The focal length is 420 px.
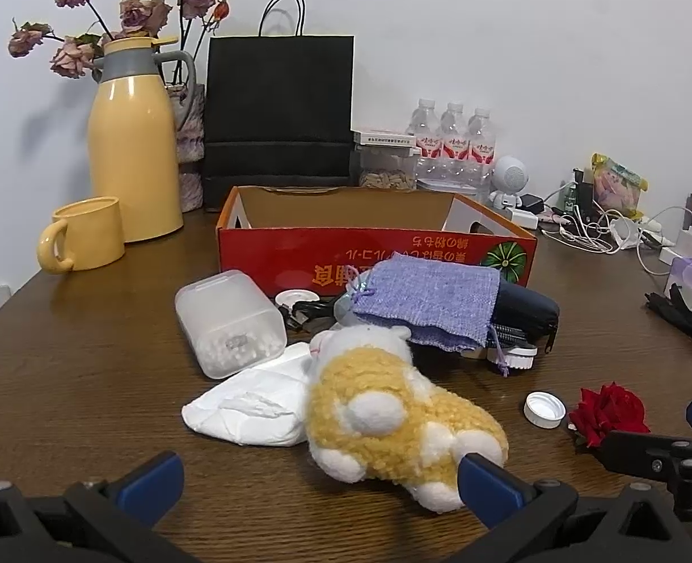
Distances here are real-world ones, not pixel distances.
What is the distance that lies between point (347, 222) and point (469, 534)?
1.631 ft

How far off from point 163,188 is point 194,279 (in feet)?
0.72

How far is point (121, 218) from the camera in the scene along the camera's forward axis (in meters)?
0.51

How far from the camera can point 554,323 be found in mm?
291

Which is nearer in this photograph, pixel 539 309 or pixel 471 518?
pixel 471 518

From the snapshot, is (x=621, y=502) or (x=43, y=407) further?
(x=43, y=407)

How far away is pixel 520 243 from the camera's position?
0.42 m

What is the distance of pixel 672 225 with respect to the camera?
1.01m

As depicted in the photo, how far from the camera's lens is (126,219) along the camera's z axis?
1.797 feet

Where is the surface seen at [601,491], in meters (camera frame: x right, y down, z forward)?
(0.159, 0.119, 0.198)

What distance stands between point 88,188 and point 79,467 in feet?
2.54

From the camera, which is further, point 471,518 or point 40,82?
point 40,82

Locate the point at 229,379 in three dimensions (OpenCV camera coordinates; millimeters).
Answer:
(-76, 63, 261)

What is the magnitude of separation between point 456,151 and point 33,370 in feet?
2.64

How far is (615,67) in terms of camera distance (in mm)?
820

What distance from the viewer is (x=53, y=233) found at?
415 mm

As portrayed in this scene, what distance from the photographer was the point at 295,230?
0.38m

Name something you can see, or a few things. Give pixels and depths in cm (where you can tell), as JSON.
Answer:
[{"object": "red cardboard box", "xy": [378, 253]}, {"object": "wooden table", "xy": [66, 401], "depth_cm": 24.3}, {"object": "clear plastic container", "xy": [231, 322]}, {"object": "white folded packet", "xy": [253, 407], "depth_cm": 23.5}]
